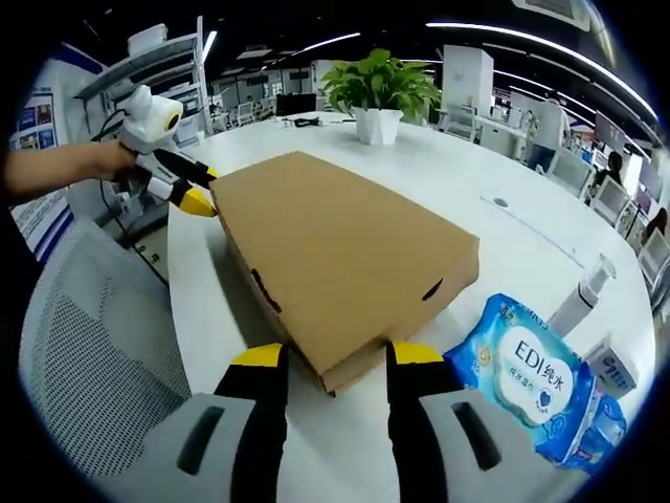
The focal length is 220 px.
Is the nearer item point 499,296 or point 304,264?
point 304,264

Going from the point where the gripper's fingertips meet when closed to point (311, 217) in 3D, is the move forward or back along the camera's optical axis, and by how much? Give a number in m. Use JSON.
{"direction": "forward", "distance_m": 0.047}

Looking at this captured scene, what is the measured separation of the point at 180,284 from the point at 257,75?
7.356 meters

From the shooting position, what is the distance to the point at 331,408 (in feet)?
0.473

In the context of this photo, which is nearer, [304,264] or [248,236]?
[304,264]

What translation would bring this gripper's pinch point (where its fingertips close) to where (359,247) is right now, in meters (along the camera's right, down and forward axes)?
(0.004, -0.055, 0.018)

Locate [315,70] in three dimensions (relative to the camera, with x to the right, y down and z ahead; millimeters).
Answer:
(-625, -5457, 5177)

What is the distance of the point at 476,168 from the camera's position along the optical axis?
1.774 ft

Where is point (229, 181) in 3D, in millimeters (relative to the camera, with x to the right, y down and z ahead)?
(-137, -85, 253)

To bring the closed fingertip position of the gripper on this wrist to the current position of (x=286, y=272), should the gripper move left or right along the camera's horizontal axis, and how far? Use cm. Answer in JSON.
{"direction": "left", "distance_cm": 4.1}

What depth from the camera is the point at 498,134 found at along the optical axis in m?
2.020

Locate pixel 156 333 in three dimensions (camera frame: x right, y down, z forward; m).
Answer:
(-0.226, 0.108, 0.194)

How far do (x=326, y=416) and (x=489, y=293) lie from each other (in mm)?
223

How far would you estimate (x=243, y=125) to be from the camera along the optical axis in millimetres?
4547

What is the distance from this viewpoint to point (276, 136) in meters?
0.873

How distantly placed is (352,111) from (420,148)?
0.851 feet

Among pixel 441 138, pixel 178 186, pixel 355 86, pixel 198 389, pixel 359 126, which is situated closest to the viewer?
pixel 198 389

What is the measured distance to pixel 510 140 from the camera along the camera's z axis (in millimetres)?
2008

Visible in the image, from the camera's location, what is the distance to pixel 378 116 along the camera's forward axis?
584 mm

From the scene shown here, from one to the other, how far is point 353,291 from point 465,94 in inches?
232.64

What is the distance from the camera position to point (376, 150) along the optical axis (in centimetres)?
62.3

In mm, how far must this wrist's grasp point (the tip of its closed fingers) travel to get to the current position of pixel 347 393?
70

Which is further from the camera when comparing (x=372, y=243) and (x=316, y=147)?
(x=316, y=147)

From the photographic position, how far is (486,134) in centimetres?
216.8

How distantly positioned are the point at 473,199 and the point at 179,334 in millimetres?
541

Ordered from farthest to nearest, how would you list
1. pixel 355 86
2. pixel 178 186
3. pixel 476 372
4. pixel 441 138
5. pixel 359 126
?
pixel 441 138, pixel 359 126, pixel 355 86, pixel 178 186, pixel 476 372

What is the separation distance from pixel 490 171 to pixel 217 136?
1.507m
